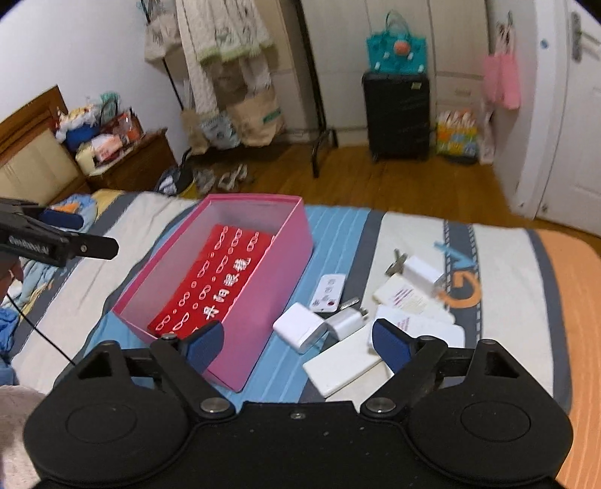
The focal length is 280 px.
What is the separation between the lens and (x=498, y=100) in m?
0.876

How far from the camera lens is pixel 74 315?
50.5cm

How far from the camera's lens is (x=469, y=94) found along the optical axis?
1.186 meters

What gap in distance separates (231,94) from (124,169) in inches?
36.45

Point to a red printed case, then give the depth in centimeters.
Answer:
(210, 286), 44.8 centimeters

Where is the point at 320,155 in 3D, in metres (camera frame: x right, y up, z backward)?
(0.151, 0.673, -1.673)

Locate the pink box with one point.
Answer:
(263, 286)

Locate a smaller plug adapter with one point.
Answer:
[348, 320]

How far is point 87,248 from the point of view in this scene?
172 millimetres

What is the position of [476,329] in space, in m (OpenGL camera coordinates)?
(0.246, -0.092, -0.319)

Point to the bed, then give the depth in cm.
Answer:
(500, 271), 36.7 cm

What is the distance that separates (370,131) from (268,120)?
59.5cm

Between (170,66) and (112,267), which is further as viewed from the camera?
(170,66)

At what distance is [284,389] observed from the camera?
32.6 centimetres

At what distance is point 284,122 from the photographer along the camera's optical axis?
64.11 inches

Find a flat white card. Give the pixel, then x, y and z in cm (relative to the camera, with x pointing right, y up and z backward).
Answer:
(344, 367), at (5.7, -12.6, -31.7)

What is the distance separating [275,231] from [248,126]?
122.9 cm

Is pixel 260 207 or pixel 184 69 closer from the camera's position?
pixel 260 207

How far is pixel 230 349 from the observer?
302mm

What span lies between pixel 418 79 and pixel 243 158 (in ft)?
4.146

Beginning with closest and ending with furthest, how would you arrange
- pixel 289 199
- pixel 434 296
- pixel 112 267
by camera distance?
1. pixel 434 296
2. pixel 289 199
3. pixel 112 267

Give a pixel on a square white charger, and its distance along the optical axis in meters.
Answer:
[300, 326], 0.356 meters

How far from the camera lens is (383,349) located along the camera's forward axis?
0.120 meters
